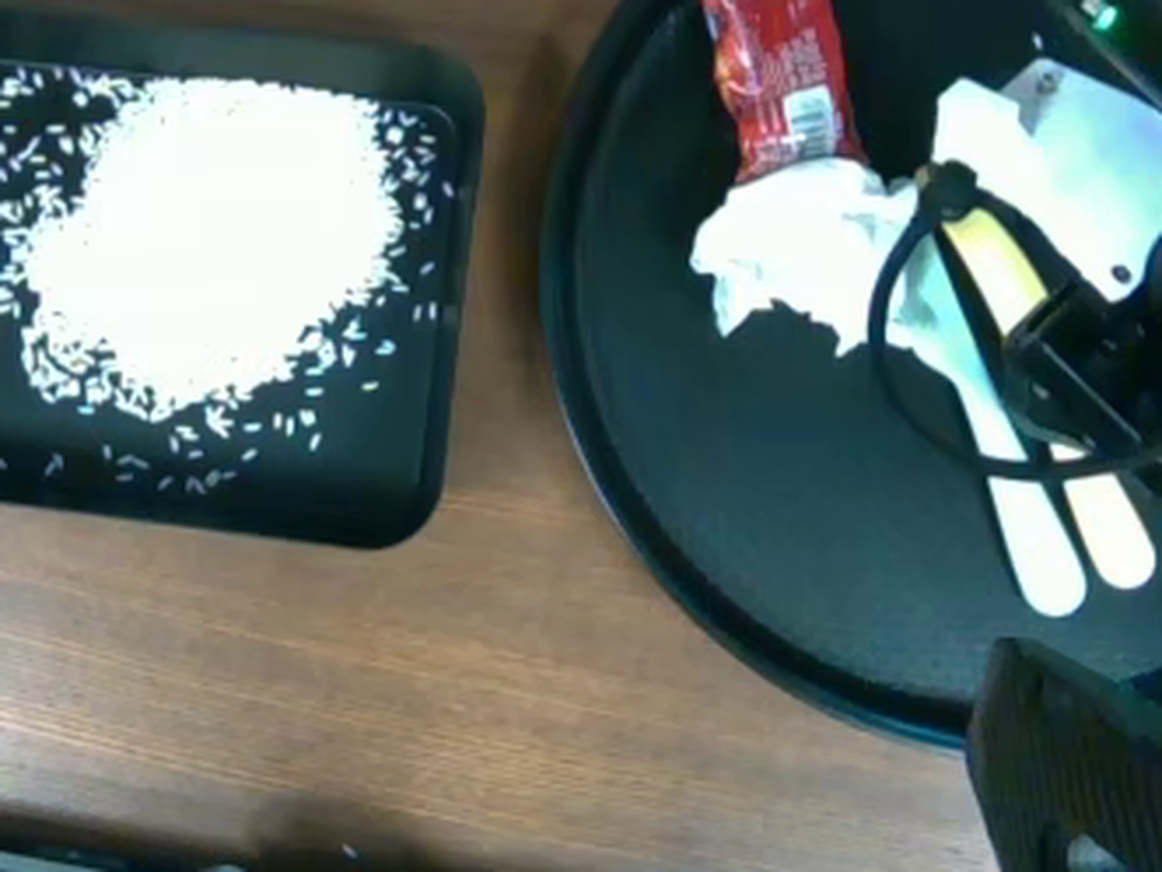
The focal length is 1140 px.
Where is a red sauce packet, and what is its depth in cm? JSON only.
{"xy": [782, 68], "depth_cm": 43.5}
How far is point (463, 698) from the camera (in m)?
0.431
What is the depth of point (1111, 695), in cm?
8.0
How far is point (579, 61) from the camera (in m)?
0.467
